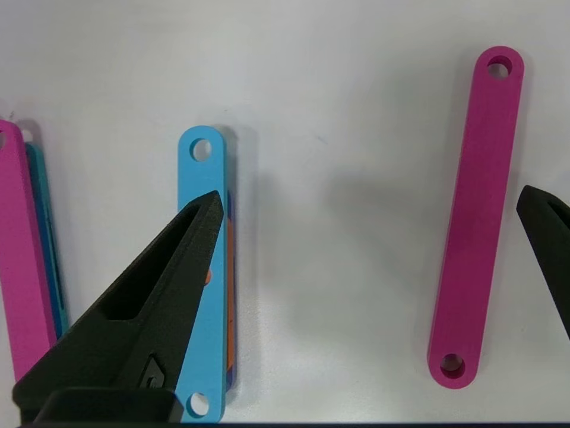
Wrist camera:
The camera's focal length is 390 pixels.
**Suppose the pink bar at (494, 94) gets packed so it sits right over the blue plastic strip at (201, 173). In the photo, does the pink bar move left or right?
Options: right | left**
left

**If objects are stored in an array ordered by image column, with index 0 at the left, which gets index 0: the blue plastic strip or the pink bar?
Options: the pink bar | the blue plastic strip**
the blue plastic strip

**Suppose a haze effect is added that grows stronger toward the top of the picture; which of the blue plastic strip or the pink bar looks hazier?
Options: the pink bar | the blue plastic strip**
the pink bar

